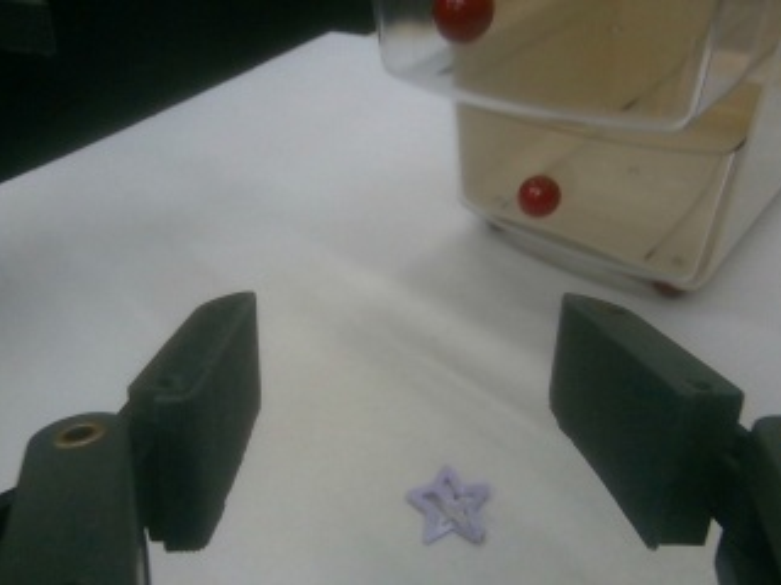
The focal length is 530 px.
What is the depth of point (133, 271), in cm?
33.2
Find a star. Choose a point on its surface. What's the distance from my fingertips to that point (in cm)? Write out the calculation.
Where the fingertips would meet: at (399, 323), depth: about 11.2 cm
Star: at (450, 505), depth: about 18.9 cm
Forward = object depth - fingertip depth = 18.9 - 11.2 = 7.7 cm
Right of the fingertips: about 2.4 cm
Down from the fingertips: about 7.0 cm
Distance = sqrt(forward^2 + right^2 + down^2) = sqrt(7.7^2 + 2.4^2 + 7.0^2) = 10.7 cm
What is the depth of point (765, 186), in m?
0.229
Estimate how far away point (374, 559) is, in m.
0.181
